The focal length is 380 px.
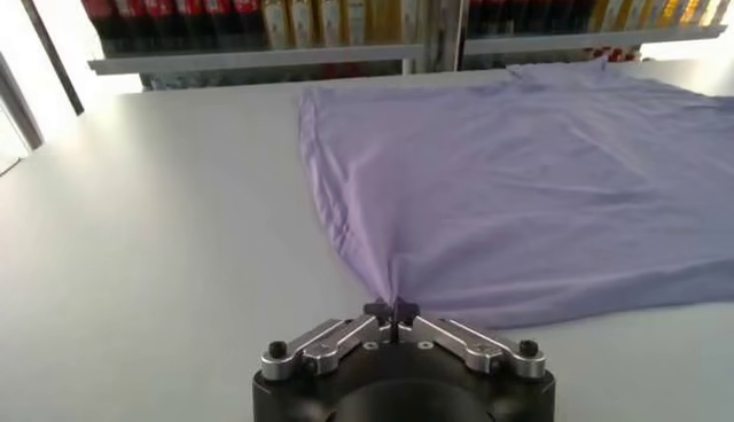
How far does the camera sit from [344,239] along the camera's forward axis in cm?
28.6

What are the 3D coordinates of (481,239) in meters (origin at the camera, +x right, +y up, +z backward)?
(0.085, -0.016, -0.283)

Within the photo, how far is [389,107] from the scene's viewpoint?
0.488 m

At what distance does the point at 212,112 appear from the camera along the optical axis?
48.9 cm

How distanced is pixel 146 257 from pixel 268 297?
105 mm

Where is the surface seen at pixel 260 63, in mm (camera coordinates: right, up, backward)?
(-291, 420, -1033)

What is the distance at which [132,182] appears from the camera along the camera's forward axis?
35.7cm

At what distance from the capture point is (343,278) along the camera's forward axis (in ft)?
0.845

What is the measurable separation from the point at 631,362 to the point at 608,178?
0.197 metres

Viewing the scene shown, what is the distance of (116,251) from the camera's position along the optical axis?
0.914 feet

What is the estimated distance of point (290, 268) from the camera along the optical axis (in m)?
0.265

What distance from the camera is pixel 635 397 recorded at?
0.194 meters

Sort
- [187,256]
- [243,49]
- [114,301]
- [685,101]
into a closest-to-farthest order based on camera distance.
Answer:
[114,301], [187,256], [685,101], [243,49]

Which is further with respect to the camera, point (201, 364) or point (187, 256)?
point (187, 256)

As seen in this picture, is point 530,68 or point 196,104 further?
point 530,68

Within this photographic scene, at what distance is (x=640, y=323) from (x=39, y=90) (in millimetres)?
2100

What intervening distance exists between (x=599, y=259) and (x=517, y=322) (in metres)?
0.085

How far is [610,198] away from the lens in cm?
32.3

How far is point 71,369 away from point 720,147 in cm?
59.0

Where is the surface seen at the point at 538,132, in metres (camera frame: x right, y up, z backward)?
(0.194, 0.096, -0.427)

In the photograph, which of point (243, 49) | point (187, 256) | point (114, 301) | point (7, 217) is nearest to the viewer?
point (114, 301)

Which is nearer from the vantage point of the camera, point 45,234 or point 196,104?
point 45,234

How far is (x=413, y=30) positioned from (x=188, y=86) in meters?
0.710
